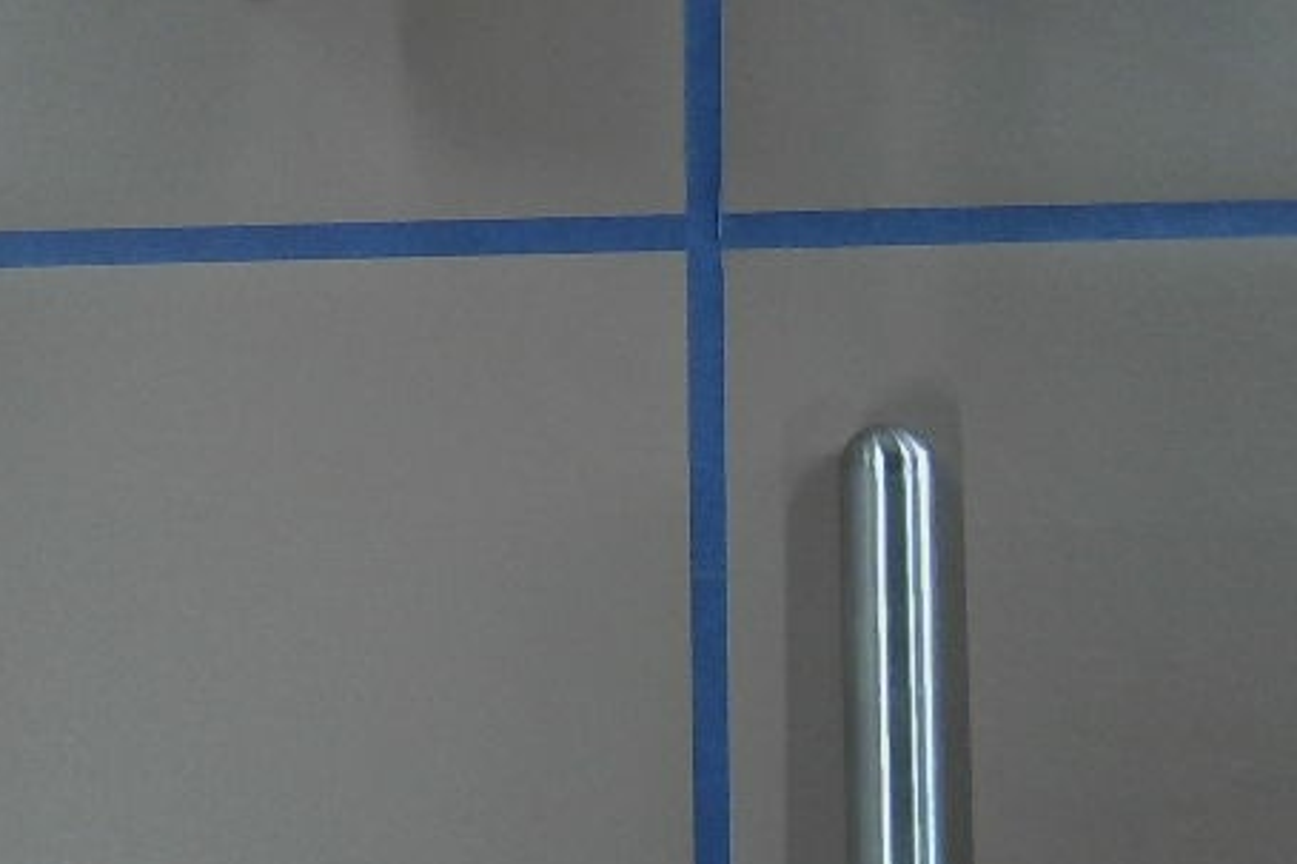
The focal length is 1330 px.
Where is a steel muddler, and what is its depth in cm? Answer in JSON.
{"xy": [899, 757], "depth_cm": 34.9}
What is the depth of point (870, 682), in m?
0.351
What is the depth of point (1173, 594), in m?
0.359
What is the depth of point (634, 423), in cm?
36.4
